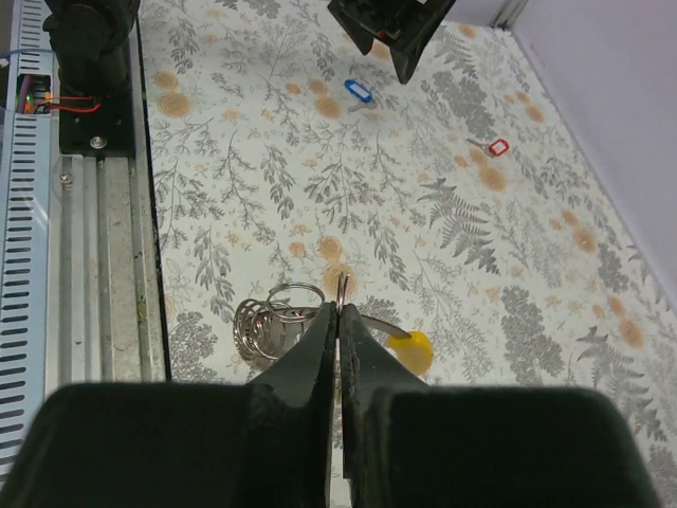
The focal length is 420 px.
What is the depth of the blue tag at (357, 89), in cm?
65.0
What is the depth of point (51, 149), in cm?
42.1
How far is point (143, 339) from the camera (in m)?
0.37
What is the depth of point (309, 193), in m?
0.50
